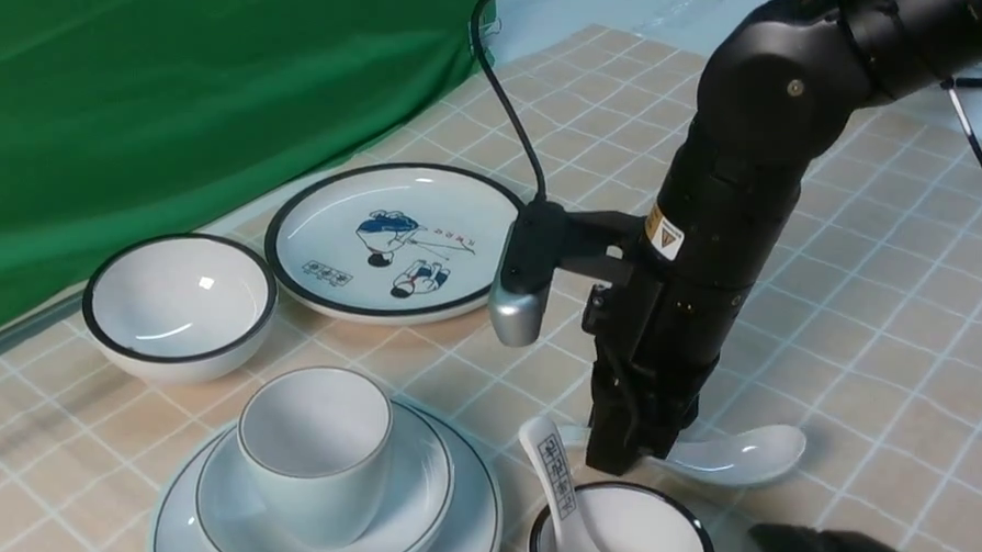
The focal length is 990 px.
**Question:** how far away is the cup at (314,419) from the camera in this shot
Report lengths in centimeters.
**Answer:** 49.2 centimeters, roughly.

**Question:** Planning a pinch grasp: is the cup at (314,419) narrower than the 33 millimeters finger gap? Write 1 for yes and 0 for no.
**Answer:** 0

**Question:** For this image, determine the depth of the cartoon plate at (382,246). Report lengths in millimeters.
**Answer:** Roughly 710 millimeters.

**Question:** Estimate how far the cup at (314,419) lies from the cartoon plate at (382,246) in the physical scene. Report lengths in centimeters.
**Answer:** Best guess: 24.4 centimeters.

